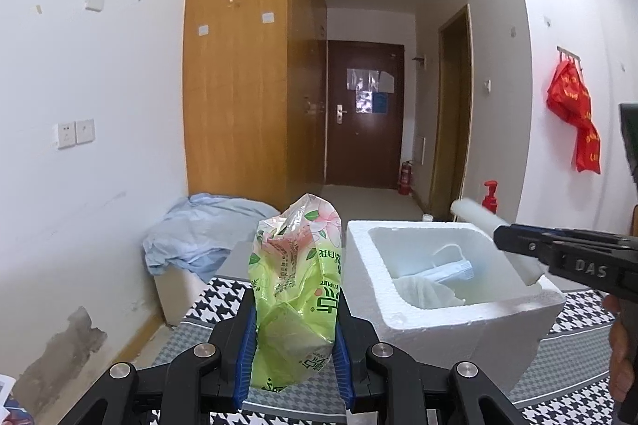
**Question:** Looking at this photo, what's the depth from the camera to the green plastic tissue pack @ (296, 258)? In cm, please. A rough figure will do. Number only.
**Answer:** 11

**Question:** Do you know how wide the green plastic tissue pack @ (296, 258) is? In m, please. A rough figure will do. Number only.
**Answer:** 0.03

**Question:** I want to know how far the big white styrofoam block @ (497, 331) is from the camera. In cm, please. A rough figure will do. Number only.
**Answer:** 15

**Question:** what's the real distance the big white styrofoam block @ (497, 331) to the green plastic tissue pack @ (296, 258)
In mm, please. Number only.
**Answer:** 160

